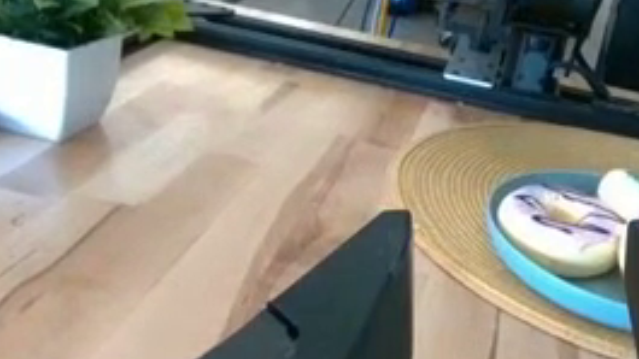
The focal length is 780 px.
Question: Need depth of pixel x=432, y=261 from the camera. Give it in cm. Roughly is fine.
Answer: 45 cm

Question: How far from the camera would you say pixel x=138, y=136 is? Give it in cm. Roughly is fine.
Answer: 55 cm

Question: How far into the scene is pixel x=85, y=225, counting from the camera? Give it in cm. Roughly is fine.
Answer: 46 cm

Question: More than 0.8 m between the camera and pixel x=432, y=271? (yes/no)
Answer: no

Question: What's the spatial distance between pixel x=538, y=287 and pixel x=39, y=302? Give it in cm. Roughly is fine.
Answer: 25 cm

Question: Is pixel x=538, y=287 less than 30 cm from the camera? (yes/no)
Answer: no

